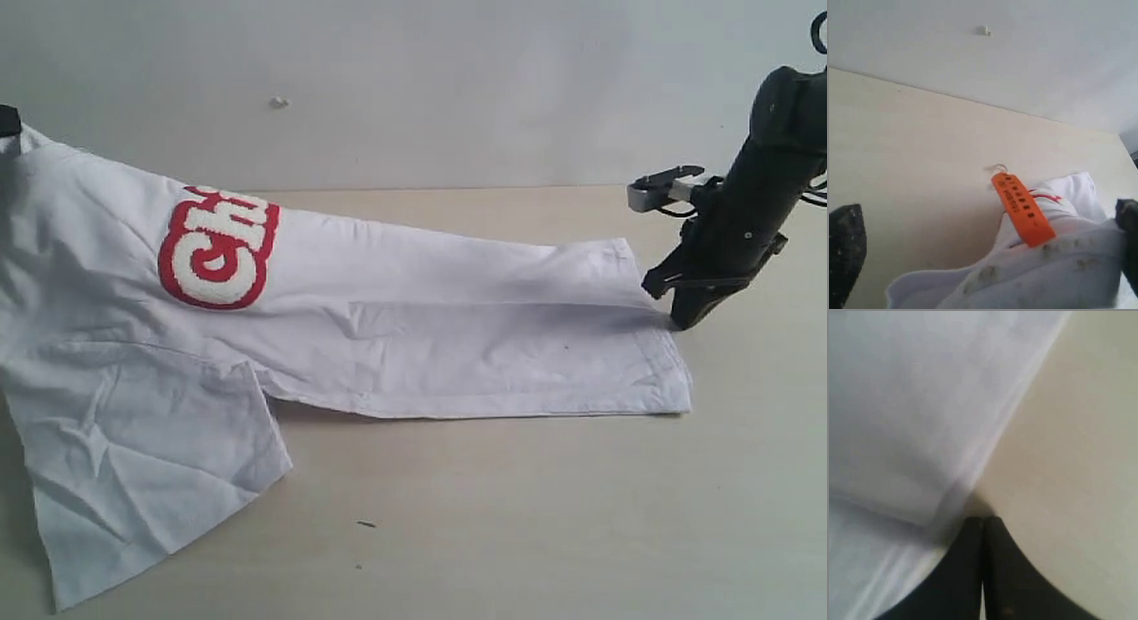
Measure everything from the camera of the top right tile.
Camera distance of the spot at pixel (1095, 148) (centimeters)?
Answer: Seen from the camera, the spot at pixel (1095, 148) lies at a depth of 86.9 centimeters.
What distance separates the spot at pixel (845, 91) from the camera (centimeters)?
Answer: The z-distance from the camera to the spot at pixel (845, 91) is 35.1 centimeters.
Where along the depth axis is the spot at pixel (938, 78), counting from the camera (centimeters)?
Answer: The spot at pixel (938, 78) sits 44.2 centimeters from the camera.
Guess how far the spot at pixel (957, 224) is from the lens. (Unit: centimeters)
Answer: From the viewpoint of this photo, the spot at pixel (957, 224) is 37.6 centimeters away.
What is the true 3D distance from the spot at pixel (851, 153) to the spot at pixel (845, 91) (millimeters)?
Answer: The straight-line distance between the spot at pixel (851, 153) and the spot at pixel (845, 91) is 79 millimeters.
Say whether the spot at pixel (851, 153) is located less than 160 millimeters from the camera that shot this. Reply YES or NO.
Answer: NO.
